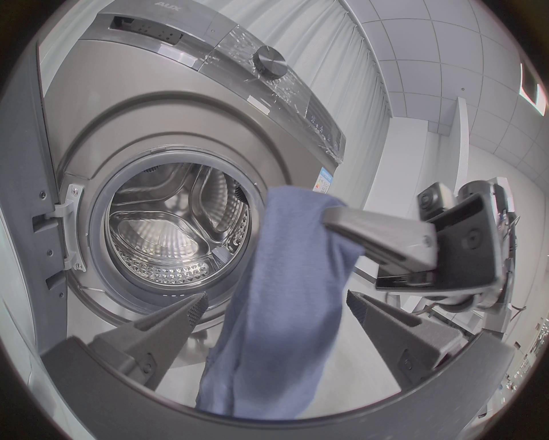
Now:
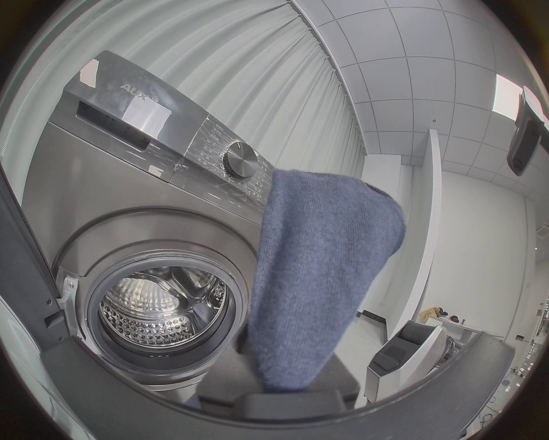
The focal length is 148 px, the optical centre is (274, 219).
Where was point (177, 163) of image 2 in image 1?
[207, 54]
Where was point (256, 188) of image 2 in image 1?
[286, 93]
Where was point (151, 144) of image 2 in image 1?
[183, 39]
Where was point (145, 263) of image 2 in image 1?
[163, 156]
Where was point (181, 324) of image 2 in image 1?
[200, 268]
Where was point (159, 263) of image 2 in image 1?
[178, 158]
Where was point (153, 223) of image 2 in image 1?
[175, 114]
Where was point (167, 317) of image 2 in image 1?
[186, 263]
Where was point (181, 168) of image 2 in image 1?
[211, 60]
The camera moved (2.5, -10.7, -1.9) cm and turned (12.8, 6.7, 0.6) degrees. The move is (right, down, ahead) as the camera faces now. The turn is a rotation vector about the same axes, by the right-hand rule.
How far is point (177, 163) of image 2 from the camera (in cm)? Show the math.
Same point in image 1: (207, 54)
Lens distortion: too large to triangulate
Depth by eye ≈ 16.9 cm
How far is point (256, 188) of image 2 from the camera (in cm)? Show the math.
Same point in image 1: (286, 93)
Lens distortion: too large to triangulate
Depth by eye ≈ 26.6 cm
